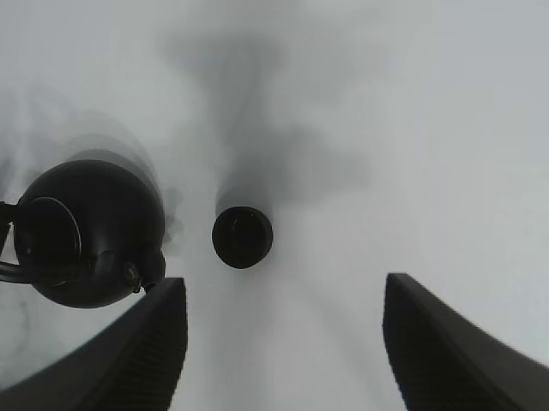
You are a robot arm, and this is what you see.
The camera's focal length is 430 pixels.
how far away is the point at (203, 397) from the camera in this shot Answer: About 410 millimetres.
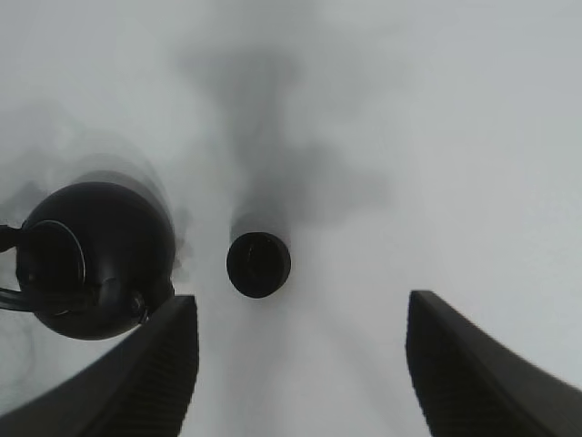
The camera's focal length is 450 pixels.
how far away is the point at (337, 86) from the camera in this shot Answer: About 361 millimetres.
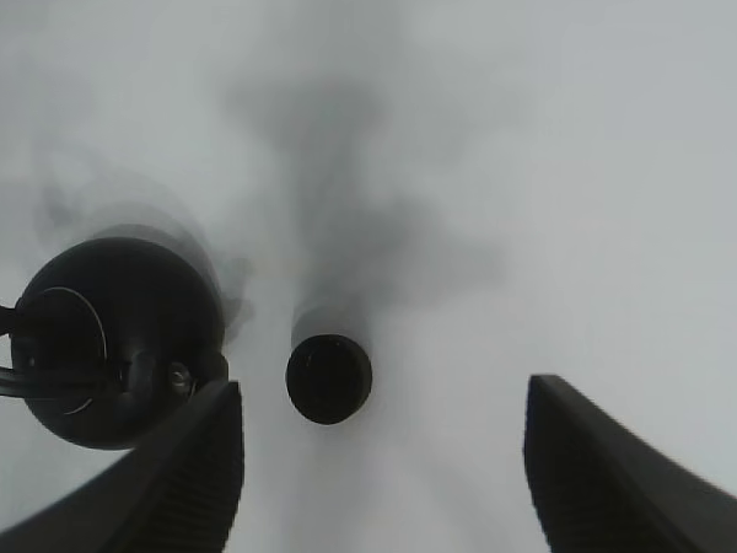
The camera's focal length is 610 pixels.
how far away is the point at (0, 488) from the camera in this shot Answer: About 482 millimetres.
